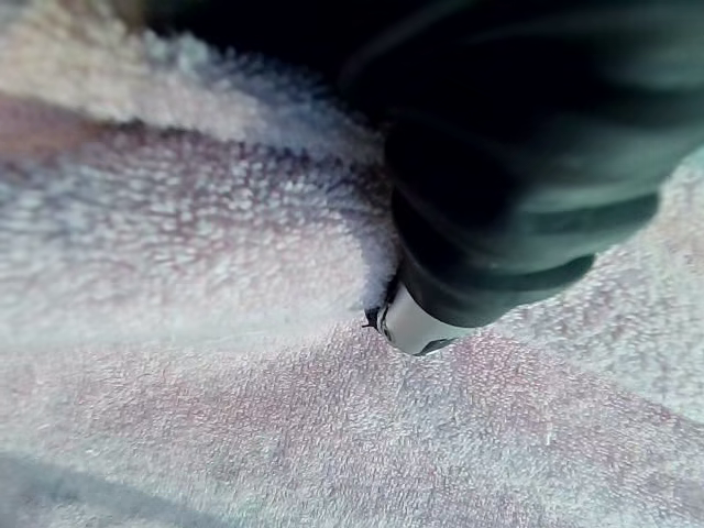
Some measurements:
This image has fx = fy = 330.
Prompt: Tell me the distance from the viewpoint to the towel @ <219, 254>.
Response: 82 millimetres

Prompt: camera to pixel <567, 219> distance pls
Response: 58 millimetres

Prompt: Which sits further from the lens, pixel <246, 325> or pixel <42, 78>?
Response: Pixel <246, 325>

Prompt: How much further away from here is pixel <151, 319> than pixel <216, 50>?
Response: 25 millimetres

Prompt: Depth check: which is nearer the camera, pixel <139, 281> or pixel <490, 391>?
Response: Pixel <139, 281>

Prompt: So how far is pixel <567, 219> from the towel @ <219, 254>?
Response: 75 millimetres

